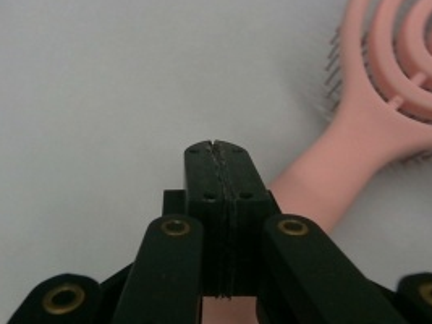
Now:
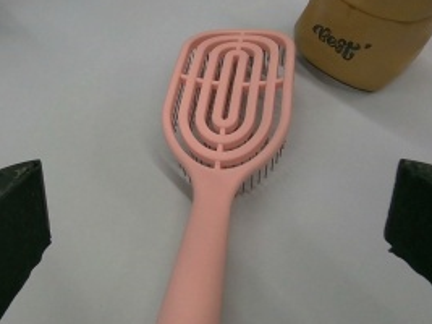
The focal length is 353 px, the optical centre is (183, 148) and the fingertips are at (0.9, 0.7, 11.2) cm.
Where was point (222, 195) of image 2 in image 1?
[375, 147]
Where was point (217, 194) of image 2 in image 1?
[368, 141]
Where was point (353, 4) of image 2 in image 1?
out of view
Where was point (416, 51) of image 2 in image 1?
out of view
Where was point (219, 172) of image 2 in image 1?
[391, 113]
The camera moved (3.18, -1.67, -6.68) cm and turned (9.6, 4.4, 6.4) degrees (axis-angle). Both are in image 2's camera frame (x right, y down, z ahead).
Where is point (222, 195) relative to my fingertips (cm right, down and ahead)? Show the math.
Match in image 1: (375, 147)
Lens distortion: small
With the camera's turn undone = (375, 147) rotated by (-9.6, -4.4, -6.4) degrees = (345, 186)
Disparity in x = 345 - 222 = 123 px
Pixels from centre = 345 - 183 = 162 px
Depth = (focal length · move right - pixels from centre · move ahead) / disparity = (353 · 3.18 - 162 · (-6.68)) / 123 = (1122.54 - (-1082.16)) / 123 = 2204.7 / 123 = 17.9 cm
Right of the camera = (x - centre x) · depth / focal length = (222 - 183) · 17.9 / 353 = 2.0 cm
Down from the camera = (y - centre y) · depth / focal length = (195 - 148) · 17.9 / 353 = 2.4 cm
Offset = (right, down, depth) - fingertips = (2.0, 2.4, 17.9) - (0.9, 0.7, 11.2) = (1.1, 1.7, 6.7) cm
Is that point where the fingertips would close? no
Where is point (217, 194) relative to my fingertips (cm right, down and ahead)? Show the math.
Match in image 1: (368, 141)
Lens distortion: small
With the camera's turn undone = (368, 141) rotated by (-9.6, -4.4, -6.4) degrees = (337, 181)
Disparity in x = 337 - 217 = 120 px
Pixels from centre = 337 - 183 = 154 px
Depth = (focal length · move right - pixels from centre · move ahead) / disparity = (353 · 3.18 - 154 · (-6.68)) / 120 = (1122.54 - (-1028.72)) / 120 = 2151.26 / 120 = 17.9 cm
Right of the camera = (x - centre x) · depth / focal length = (217 - 183) · 17.9 / 353 = 1.7 cm
Down from the camera = (y - centre y) · depth / focal length = (194 - 148) · 17.9 / 353 = 2.3 cm
Offset = (right, down, depth) - fingertips = (1.7, 2.3, 17.9) - (0.9, 0.7, 11.2) = (0.8, 1.6, 6.7) cm
Is that point where the fingertips would close? no
